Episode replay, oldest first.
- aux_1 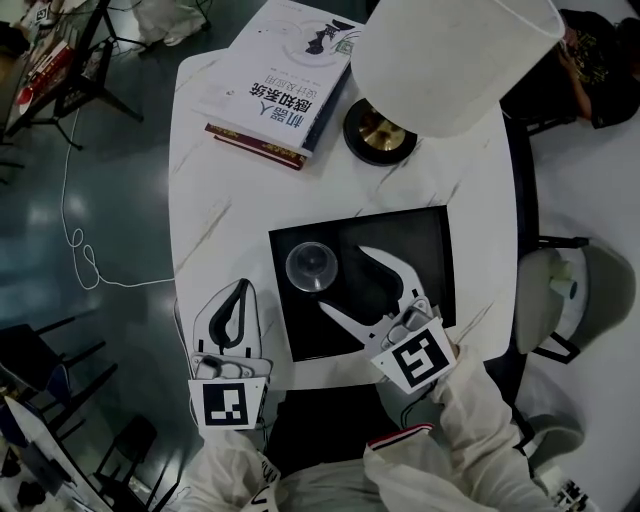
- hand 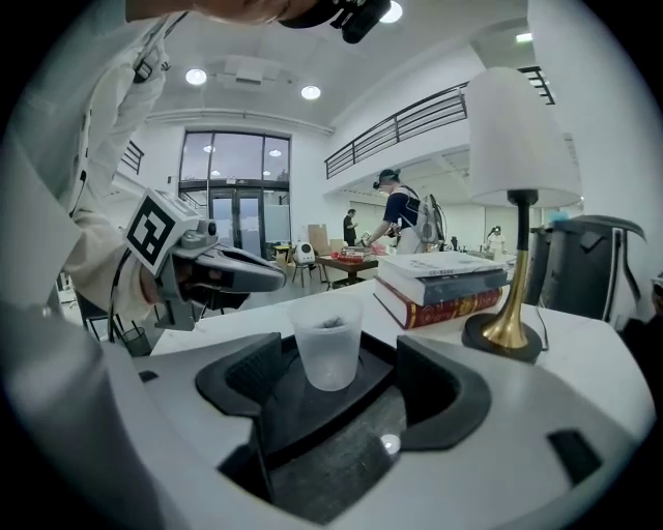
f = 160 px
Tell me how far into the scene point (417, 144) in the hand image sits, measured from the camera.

around 270.8 centimeters

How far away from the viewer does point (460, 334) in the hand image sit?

around 20.3 centimeters

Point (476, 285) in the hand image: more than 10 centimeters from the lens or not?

yes

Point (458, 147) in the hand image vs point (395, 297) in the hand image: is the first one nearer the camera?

no

